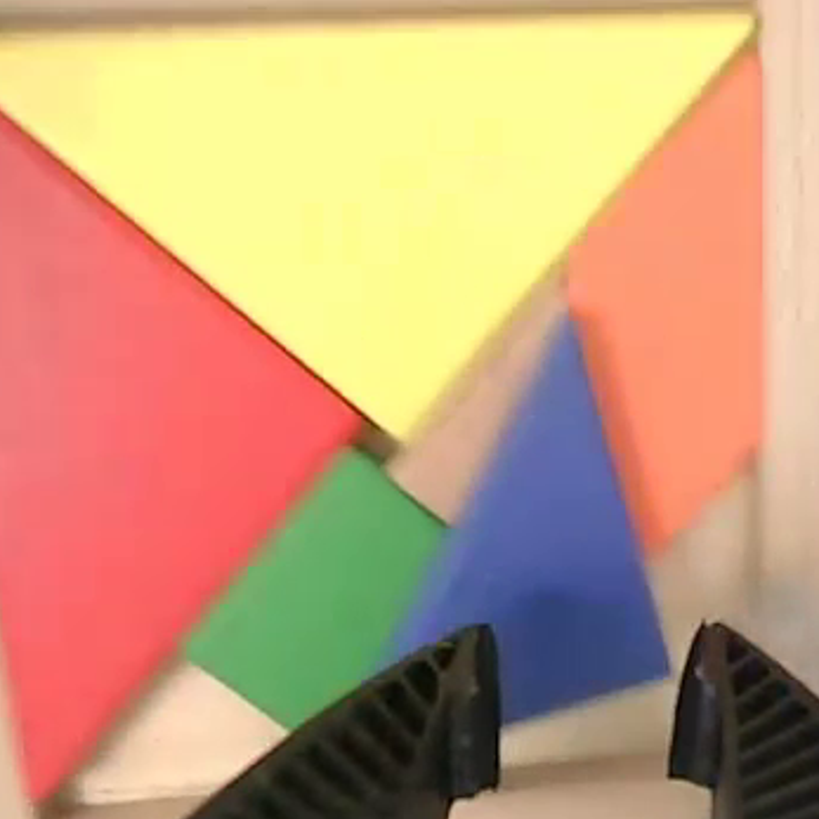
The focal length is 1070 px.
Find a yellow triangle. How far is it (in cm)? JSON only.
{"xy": [364, 187], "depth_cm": 13.7}
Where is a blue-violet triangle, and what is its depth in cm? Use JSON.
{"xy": [539, 565], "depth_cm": 14.7}
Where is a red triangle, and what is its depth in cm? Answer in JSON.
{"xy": [57, 421], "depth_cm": 13.7}
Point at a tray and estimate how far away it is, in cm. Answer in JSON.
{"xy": [808, 350], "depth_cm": 14.8}
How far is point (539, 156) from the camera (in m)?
0.14
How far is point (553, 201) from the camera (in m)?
0.14
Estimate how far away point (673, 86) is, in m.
0.14
